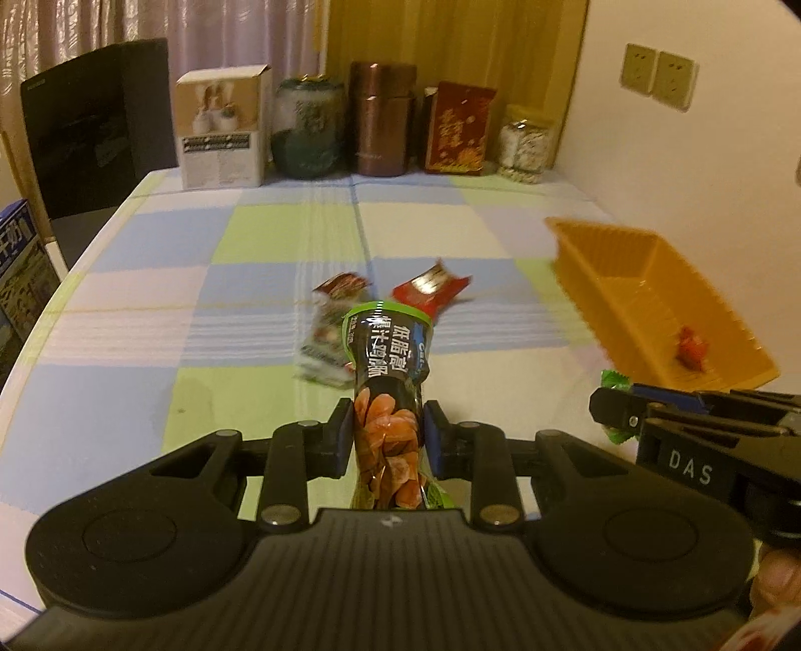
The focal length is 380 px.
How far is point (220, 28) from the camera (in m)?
0.993
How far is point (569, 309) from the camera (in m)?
0.375
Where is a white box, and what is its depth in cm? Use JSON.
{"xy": [224, 107], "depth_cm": 44.2}
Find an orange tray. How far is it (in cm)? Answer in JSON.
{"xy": [632, 288], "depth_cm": 41.9}
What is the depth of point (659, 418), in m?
0.118
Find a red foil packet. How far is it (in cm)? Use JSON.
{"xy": [429, 292], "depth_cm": 33.7}
